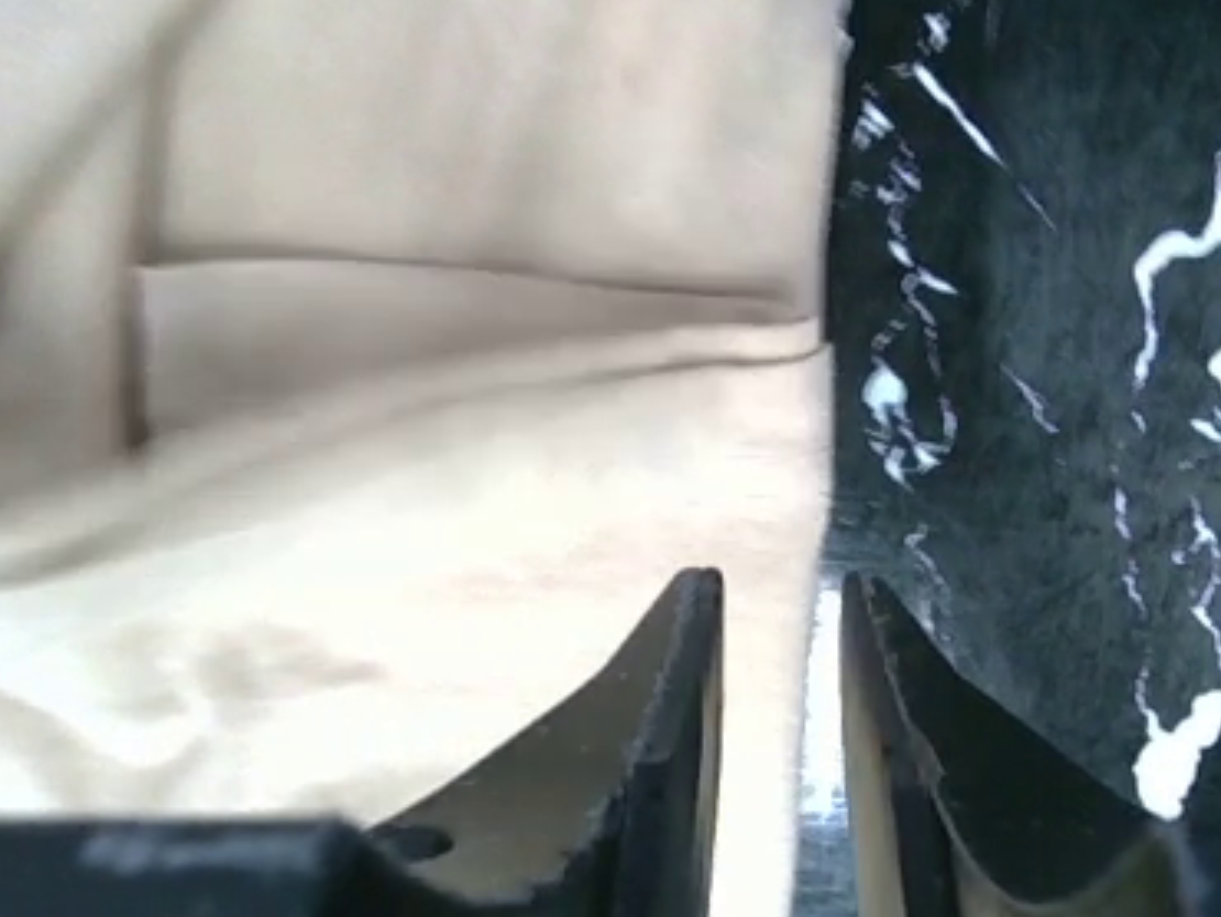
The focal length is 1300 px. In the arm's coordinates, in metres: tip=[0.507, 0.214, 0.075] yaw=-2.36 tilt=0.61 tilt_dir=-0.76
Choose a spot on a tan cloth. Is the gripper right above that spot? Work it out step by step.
Tan cloth: pixel (285, 44)
Going straight down, the gripper lands at: (787, 463)
Offset right in the picture ≈ -0.071 m
Offset up in the picture ≈ 0.063 m
Picture right, in the arm's axes = (cos(yaw), sin(yaw)) = (cos(-2.36), sin(-2.36)) = (-0.710, -0.704)
Picture up, in the arm's axes = (-sin(yaw), cos(yaw)) = (0.704, -0.710)
Move = offset right * picture right + offset up * picture up = -0.071 * (-0.710, -0.704) + 0.063 * (0.704, -0.710) = (0.095, 0.005) m
New position = tip + move = (0.507, 0.214) + (0.095, 0.005) = (0.602, 0.219) m
Length of the move = sqrt(0.095^2 + 0.005^2) = 0.095 m
Lined up (within 0.02 m)? 0.095 >= 0.02, so no
